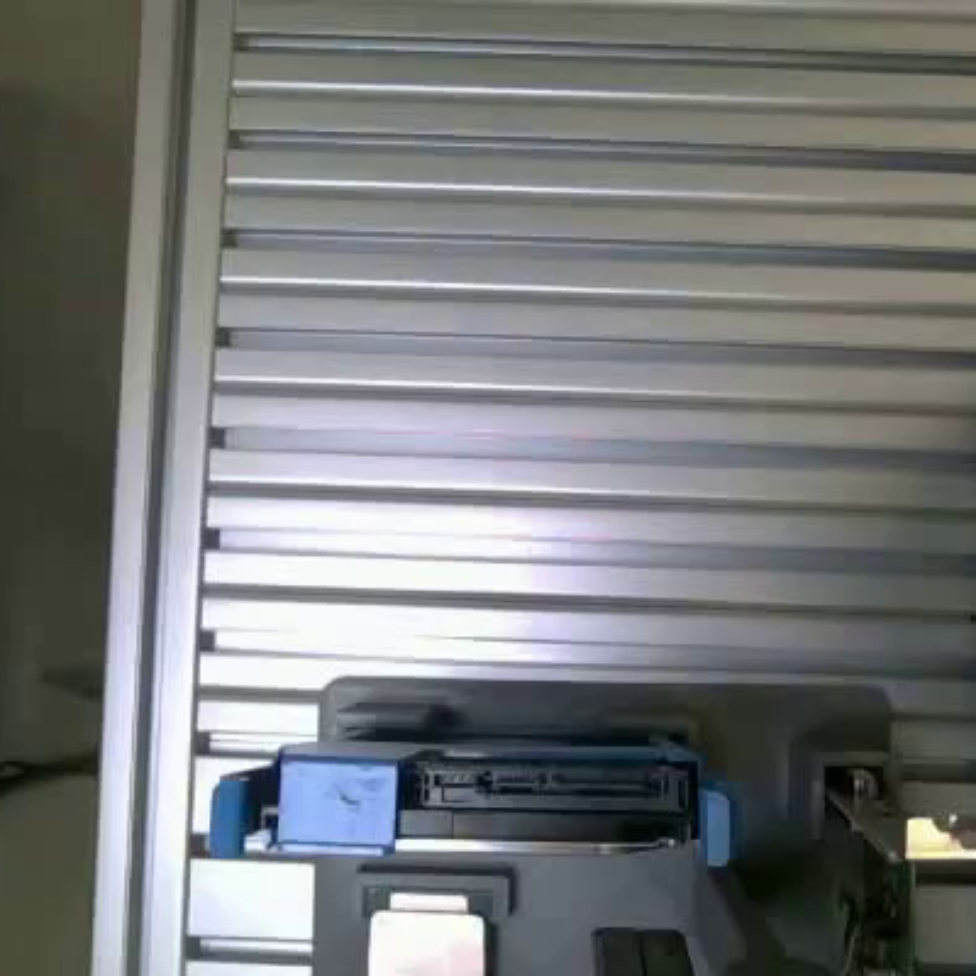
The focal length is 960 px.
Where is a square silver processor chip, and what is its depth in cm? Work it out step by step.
Location: (428, 957)
Edge pixels: (369, 965), (484, 965)
Apparent size = 484 - 369 = 115 px
True size ≈ 4.2 cm
Distance from the camera = focal length · true size / apparent size = 960 · 4.2 / 115 = 35.1 cm
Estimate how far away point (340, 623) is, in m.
0.377
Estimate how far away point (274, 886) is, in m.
0.371
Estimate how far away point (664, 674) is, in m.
0.374
